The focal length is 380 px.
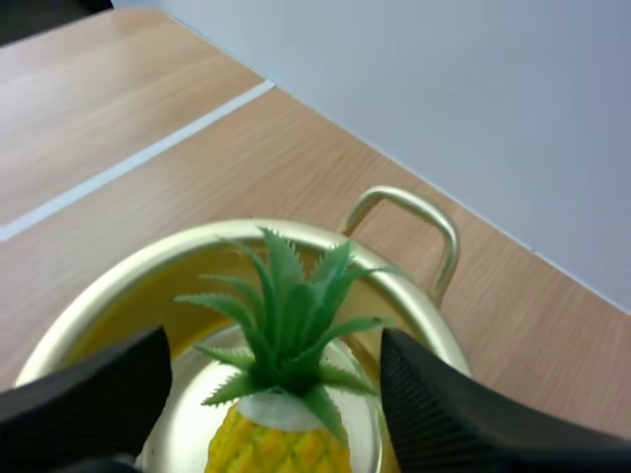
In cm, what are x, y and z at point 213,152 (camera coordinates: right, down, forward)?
(-8.4, -7.1, 30.6)

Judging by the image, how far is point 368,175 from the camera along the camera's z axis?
299 millimetres

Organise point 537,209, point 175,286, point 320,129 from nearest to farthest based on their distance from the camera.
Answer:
point 175,286 < point 537,209 < point 320,129

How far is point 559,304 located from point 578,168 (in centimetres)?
8.9

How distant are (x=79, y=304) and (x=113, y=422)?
0.274ft

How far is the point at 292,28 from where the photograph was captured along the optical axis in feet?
0.979

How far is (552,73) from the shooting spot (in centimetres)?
18.5

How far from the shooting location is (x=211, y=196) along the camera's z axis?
28.0 cm

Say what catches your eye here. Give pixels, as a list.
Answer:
- green crown (286,314)
- looped gold handle (423,215)

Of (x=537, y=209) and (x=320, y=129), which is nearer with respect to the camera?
(x=537, y=209)

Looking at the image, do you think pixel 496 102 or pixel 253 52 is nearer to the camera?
pixel 496 102

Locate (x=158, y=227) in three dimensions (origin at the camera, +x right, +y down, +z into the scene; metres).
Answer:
(-0.110, -0.009, 0.262)

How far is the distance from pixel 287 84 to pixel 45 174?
21.0 cm

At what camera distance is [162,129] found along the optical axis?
0.318 meters

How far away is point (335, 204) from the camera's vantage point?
0.281m

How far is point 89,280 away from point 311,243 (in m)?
0.156

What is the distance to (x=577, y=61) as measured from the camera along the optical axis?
0.175m

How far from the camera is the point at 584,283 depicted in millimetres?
250
